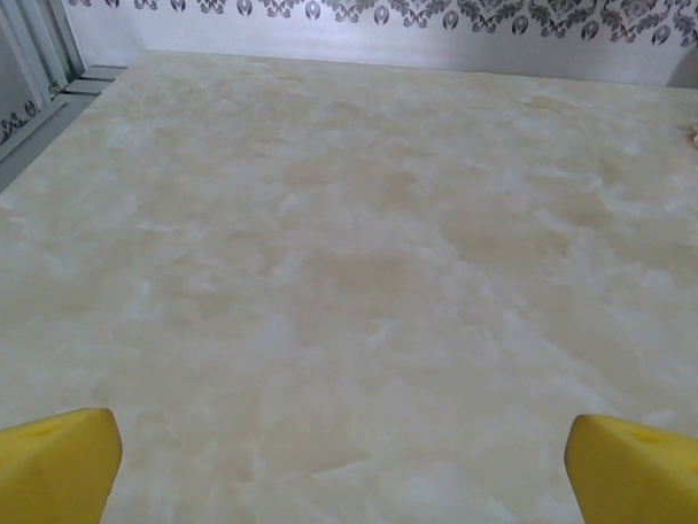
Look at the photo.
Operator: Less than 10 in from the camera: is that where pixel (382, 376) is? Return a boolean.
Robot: True
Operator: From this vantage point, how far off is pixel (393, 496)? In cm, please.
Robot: 15.6 cm
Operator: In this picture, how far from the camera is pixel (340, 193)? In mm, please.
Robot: 280 mm
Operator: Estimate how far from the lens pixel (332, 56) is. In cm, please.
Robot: 42.1 cm
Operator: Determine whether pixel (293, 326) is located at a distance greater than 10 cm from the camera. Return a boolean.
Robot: True
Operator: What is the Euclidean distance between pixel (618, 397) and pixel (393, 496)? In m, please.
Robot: 0.106 m
